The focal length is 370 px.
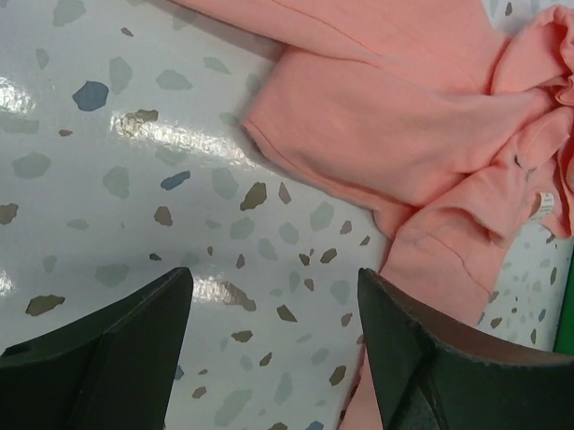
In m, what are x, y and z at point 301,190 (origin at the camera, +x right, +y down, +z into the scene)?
(0.009, -0.015, 0.228)

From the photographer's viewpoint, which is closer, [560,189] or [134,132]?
[134,132]

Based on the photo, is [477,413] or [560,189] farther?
[560,189]

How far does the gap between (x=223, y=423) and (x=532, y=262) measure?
343mm

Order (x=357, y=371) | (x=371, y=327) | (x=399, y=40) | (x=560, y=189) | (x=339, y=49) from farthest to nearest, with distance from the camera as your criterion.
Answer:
(x=560, y=189) > (x=357, y=371) > (x=399, y=40) > (x=339, y=49) > (x=371, y=327)

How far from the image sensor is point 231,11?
17.6cm

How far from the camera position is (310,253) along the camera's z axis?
0.778 feet

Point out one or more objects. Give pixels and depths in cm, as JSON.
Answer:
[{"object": "t-shirt", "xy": [408, 130], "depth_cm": 20.9}]

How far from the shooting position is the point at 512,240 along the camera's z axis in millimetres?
335

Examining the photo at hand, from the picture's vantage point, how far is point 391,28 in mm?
206

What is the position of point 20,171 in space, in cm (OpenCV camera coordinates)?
(-11.6, -1.9, 15.9)

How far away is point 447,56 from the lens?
23.6 cm

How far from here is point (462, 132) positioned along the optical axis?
9.28 inches

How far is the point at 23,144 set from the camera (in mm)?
158

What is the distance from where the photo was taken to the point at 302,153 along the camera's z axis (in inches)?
8.20

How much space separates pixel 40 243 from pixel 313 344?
0.171 meters

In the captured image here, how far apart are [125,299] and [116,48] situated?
0.125 m

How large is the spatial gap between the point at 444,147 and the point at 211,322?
186 mm
